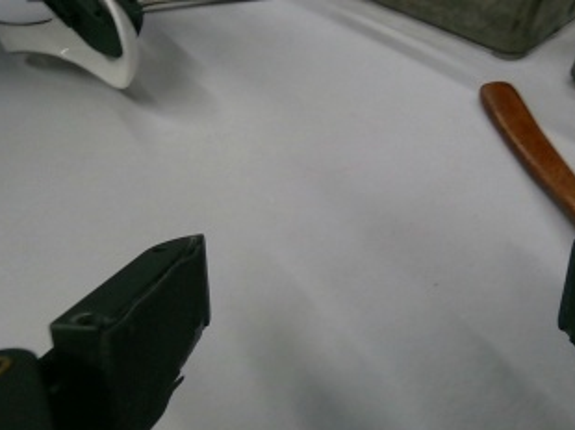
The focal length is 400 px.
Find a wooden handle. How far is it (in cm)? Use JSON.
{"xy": [533, 149], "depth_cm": 15.8}
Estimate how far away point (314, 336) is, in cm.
12.6
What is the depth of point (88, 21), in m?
0.195
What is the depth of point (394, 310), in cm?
12.8
